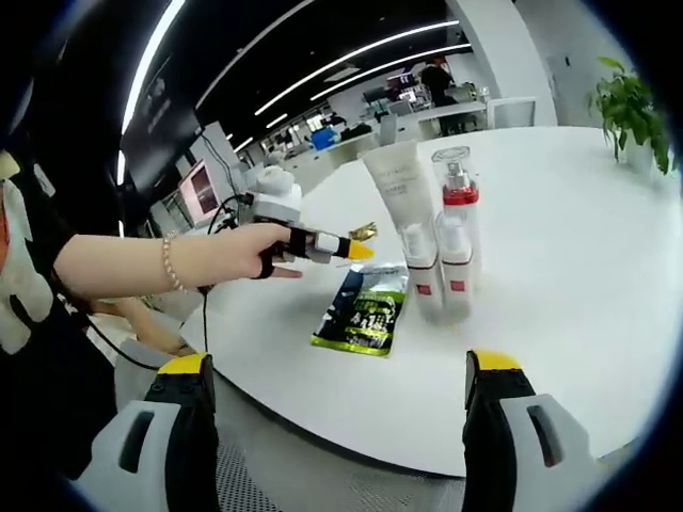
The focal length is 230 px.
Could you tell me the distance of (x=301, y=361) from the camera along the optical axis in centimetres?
28.1

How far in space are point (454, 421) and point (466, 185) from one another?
0.22m

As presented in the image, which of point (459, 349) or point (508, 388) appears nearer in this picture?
point (508, 388)

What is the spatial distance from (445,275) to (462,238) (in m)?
0.04

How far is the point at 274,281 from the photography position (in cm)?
49.1

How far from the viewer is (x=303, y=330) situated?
328mm

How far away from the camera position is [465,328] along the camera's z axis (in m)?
0.21

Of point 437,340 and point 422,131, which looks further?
point 422,131

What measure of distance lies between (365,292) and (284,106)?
19.747ft

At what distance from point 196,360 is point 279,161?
490.3 centimetres

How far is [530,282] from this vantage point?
20.5 cm

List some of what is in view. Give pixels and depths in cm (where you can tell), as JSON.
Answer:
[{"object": "green sachet", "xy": [361, 312], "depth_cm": 30.1}, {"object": "clear pump bottle", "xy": [457, 240]}, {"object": "white tube", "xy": [403, 219], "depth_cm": 23.5}]

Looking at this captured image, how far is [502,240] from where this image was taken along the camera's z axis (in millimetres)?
281

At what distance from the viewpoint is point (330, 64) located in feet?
12.02

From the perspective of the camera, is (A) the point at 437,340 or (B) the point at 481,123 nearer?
(A) the point at 437,340

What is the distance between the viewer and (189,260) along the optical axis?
0.20 meters

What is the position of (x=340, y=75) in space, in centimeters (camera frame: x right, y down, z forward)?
(7.6, -466.1, 439.9)

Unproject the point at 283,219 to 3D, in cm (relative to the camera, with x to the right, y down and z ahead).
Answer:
(-7.2, -5.1, 29.1)
